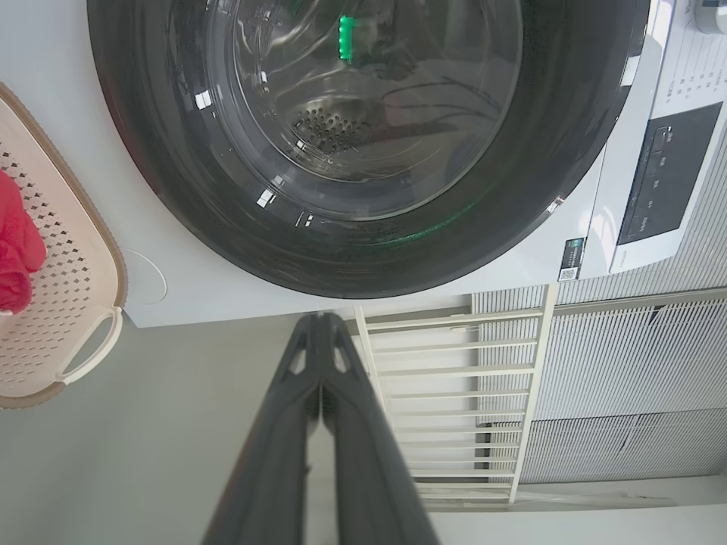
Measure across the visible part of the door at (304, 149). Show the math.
True size ≈ 43.5 cm
Edge pixels: (127, 149), (601, 149)
Size in the image = 601 - 127 = 474 px
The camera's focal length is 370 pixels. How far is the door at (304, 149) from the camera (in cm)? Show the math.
Distance from the camera = focal length · true size / size in the image = 370 · 43.5 / 474 = 34.0 cm
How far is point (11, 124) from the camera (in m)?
0.346
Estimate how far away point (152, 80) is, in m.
0.334
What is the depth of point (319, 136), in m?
0.422
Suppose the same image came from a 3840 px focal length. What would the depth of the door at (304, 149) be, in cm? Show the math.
Distance from the camera = focal length · true size / size in the image = 3840 · 43.5 / 474 = 352.4 cm
